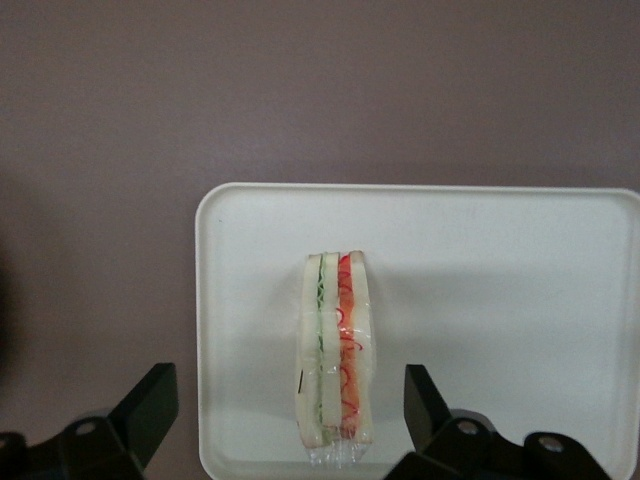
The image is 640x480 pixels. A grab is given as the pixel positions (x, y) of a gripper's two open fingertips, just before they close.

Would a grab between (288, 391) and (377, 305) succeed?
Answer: No

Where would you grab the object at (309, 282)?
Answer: [[272, 368], [395, 361]]

